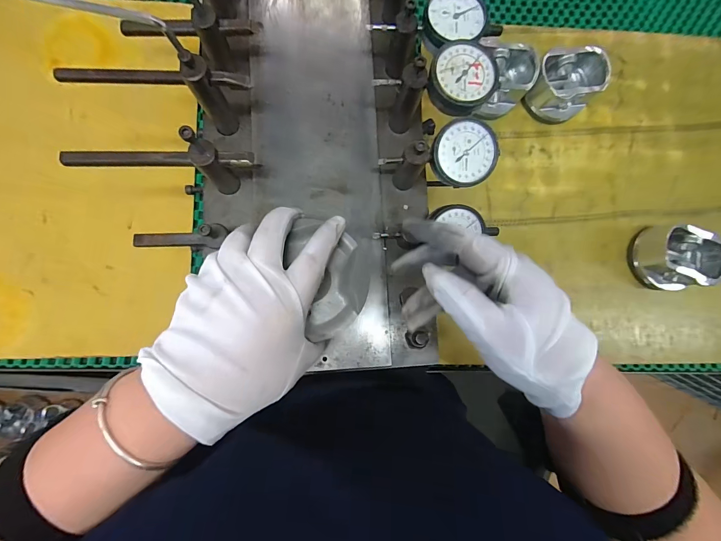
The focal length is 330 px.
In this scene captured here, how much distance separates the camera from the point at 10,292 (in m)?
0.436

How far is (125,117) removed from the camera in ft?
1.555

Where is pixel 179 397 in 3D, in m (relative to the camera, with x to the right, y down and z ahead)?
(-0.103, 0.072, 0.190)

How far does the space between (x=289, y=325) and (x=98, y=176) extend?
0.423 meters

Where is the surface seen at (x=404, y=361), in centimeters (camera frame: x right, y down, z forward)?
(4.3, 8.8, 32.4)

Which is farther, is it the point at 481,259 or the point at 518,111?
the point at 518,111

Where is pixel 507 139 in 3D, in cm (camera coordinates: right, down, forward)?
(22.8, -20.2, 51.6)

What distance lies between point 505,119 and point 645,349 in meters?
0.411

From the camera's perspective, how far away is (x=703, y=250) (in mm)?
506

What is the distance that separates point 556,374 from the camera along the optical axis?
7.31 inches

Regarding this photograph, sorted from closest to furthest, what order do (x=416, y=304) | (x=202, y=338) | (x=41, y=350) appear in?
1. (x=202, y=338)
2. (x=416, y=304)
3. (x=41, y=350)

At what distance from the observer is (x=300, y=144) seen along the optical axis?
33.0cm

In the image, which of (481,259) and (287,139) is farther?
(287,139)

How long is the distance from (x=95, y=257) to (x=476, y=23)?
1.709ft

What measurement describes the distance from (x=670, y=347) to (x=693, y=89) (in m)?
0.437

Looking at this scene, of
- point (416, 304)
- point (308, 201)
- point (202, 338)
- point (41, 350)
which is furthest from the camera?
point (41, 350)

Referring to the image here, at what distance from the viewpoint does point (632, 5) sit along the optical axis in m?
0.579

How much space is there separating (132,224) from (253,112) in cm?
26.1

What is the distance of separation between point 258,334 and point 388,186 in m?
0.204

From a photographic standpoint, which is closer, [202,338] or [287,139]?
[202,338]

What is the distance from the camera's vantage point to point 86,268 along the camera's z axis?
1.464ft

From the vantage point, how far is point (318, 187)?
0.327m

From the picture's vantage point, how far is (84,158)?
0.869 feet
